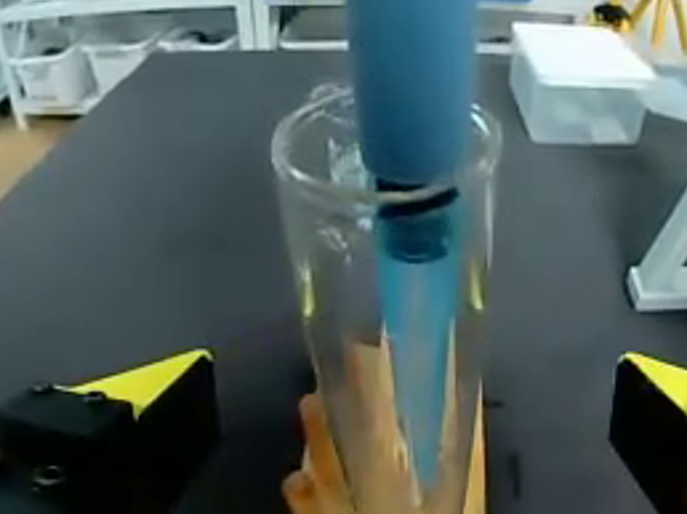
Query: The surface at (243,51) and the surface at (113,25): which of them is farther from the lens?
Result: The surface at (113,25)
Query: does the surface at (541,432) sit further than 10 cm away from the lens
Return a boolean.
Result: True
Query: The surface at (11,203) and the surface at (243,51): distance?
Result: 34.5 cm
